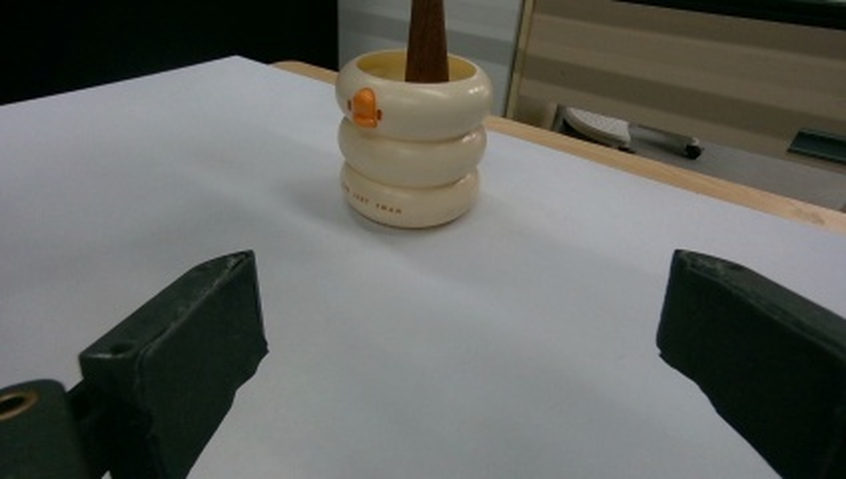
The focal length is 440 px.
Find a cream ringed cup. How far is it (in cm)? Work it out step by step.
Location: (416, 134)
Endpoints: (344, 114), (487, 114)
Apparent size = 487 - 344 = 143 px
Real size ≈ 8.8 cm
Depth = focal length × real size / apparent size = 440 × 8.8 / 143 = 27.1 cm
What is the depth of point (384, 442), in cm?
18.0
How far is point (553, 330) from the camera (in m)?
0.236
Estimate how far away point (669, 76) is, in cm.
122.4
